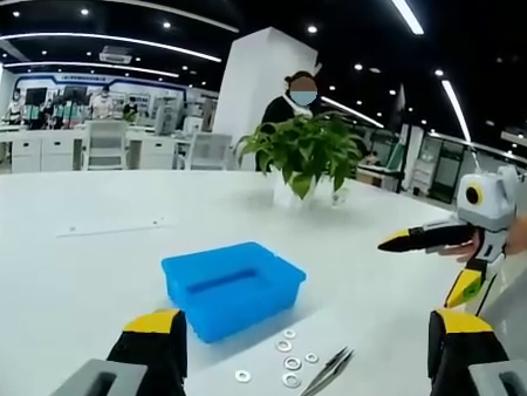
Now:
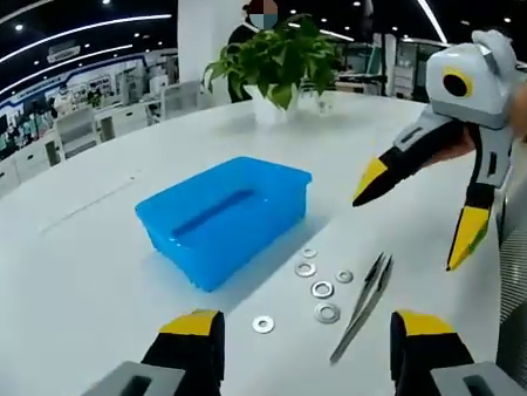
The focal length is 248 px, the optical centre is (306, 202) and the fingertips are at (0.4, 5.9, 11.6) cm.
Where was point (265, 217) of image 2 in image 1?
[261, 298]
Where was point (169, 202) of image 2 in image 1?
[190, 263]
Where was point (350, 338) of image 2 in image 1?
out of view
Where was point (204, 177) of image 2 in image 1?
[221, 252]
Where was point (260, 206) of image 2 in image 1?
[259, 288]
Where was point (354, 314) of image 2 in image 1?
[310, 386]
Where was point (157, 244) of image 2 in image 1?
[172, 293]
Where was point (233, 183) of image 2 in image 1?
[243, 263]
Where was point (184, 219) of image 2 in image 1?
[199, 280]
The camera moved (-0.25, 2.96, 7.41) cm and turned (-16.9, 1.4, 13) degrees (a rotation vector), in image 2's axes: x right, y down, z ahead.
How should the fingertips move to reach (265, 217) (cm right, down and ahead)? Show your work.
Match in image 1: (261, 298)
Lens distortion: too large to triangulate
Estimated depth ≈ 23.2 cm
Right of the camera = (x − centre x) × depth / focal length = (265 − 306) × 23.2 / 248 = -3.8 cm
Down from the camera = (y − centre y) × depth / focal length = (217 − 202) × 23.2 / 248 = 1.4 cm
From the fingertips = (right, down, depth) − fingertips = (-3.8, 1.4, 23.2) − (0.4, 5.9, 11.6) = (-4.2, -4.5, 11.6) cm
Would closing now pinch that exact spot? no
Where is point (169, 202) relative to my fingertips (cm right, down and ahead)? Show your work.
Match in image 1: (190, 263)
Lens distortion: too large to triangulate
Estimated depth ≈ 25.1 cm
Right of the camera ≈ -15.5 cm
Down from the camera ≈ 0.0 cm
From the fingertips = (right, down, depth) − fingertips = (-15.5, 0.0, 25.1) − (0.4, 5.9, 11.6) = (-15.9, -5.9, 13.5) cm
Would closing now pinch that exact spot? no
